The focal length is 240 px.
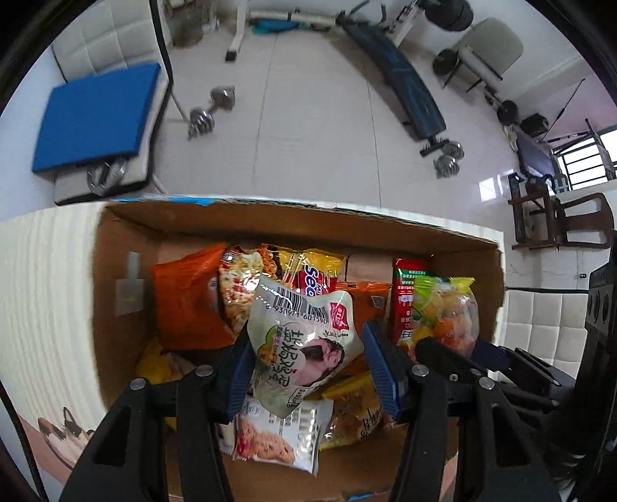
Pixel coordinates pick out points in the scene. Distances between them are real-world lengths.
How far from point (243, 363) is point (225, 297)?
0.360 feet

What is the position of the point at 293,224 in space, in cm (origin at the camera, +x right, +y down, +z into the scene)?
(-1.1, -2.7, 16.7)

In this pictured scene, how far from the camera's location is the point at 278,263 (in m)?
0.205

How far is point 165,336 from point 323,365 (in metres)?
0.155

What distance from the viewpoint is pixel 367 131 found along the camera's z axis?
106.4 cm

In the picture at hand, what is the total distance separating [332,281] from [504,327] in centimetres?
94.2

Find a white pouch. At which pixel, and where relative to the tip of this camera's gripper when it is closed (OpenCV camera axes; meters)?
(305, 344), offset (-0.001, 0.000, -0.034)

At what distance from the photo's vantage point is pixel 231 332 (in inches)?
7.33

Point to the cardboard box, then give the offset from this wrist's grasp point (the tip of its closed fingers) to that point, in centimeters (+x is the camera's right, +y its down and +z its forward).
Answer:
(123, 270), offset (-14.6, -2.8, 1.6)

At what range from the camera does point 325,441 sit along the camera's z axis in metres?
0.191

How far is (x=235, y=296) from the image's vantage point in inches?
7.46

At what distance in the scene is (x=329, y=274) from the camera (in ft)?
0.707

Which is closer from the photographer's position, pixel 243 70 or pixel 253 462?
pixel 253 462

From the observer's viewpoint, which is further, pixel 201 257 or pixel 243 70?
pixel 243 70

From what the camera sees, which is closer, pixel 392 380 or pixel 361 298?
pixel 392 380

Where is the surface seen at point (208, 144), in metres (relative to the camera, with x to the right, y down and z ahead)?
(-0.460, -0.541, 0.922)

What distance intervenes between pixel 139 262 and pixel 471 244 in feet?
0.968

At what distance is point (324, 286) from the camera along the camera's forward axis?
211 mm

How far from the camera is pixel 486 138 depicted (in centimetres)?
130.8
